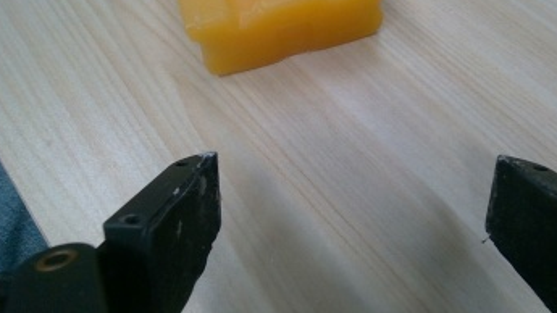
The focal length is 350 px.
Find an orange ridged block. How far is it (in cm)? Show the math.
Position in the image: (275, 4)
Edge pixels: (181, 12), (380, 12)
Size in pixels = 380 − 181 = 199 px
Actual size ≈ 7.0 cm
Depth = focal length × actual size ÷ size in pixels = 350 × 7.0 ÷ 199 = 12.3 cm
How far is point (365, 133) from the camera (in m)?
0.131
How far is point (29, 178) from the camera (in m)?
0.127
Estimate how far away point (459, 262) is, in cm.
11.5
